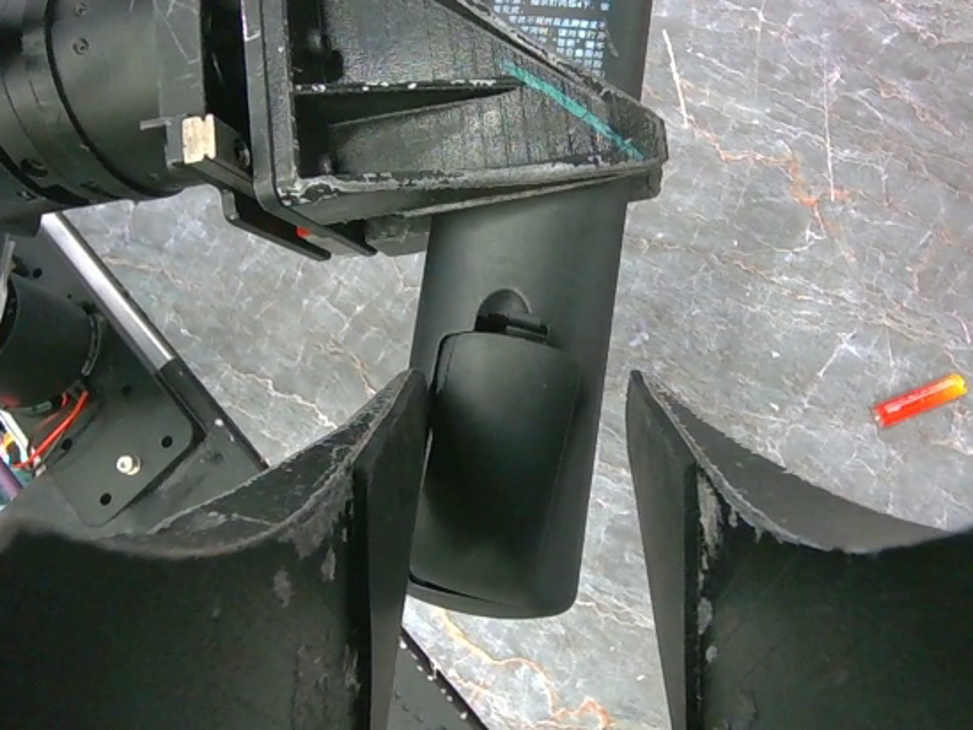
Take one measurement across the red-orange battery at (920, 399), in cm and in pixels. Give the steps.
Real size ~ 4.4 cm
Opposite edges: (876, 418), (964, 382)
Size in pixels = sqrt((964 - 876)**2 + (418 - 382)**2) = 95 px
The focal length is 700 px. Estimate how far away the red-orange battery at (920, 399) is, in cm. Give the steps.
Depth = focal length * real size / size in pixels = 700 * 4.4 / 95 = 32.4 cm
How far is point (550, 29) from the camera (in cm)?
16.5
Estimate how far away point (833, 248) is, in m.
0.357
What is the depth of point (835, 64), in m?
0.394
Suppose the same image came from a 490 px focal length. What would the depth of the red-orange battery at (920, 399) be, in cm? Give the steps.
Depth = focal length * real size / size in pixels = 490 * 4.4 / 95 = 22.7 cm
